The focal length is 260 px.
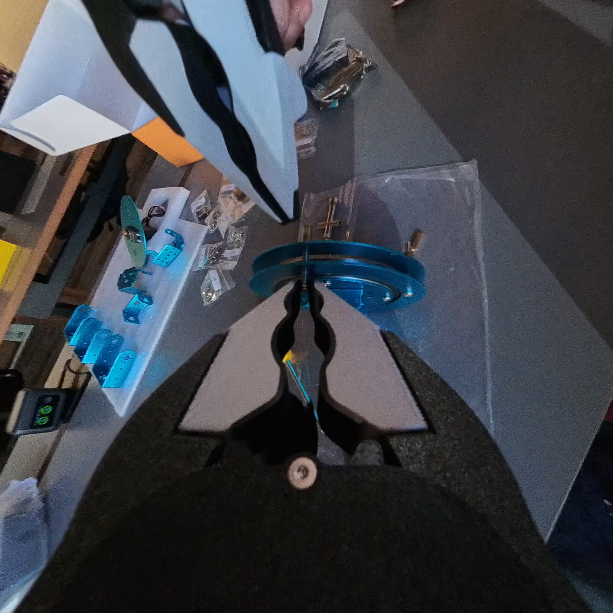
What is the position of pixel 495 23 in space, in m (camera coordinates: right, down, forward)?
(0.174, -0.261, 0.237)

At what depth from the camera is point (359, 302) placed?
0.18 m

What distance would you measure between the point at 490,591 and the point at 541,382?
0.574 ft

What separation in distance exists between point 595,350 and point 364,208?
20.1cm

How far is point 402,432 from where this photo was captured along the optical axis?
0.207 feet

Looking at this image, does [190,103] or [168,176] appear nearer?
[190,103]

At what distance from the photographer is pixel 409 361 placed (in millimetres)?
83

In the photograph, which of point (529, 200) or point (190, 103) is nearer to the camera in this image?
point (190, 103)

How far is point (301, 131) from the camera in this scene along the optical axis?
1.101 feet

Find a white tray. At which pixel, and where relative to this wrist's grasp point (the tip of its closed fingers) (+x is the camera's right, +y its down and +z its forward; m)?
(160, 294), offset (-0.234, -0.005, 0.259)

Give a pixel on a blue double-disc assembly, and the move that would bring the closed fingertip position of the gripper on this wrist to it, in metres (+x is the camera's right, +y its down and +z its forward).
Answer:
(338, 265), offset (0.017, -0.007, -0.020)

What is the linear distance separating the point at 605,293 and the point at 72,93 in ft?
3.12

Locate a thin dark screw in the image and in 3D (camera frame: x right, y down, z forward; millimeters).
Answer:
(305, 265), at (-1, -21, 133)

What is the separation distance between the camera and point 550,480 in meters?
0.15

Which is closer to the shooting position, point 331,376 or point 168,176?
point 331,376

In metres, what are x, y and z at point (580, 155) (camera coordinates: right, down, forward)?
(0.193, -0.106, 0.181)

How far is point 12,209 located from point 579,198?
238.0cm

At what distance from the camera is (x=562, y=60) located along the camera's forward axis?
0.20 meters

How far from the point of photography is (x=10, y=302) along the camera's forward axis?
906 mm

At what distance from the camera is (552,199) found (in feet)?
0.60
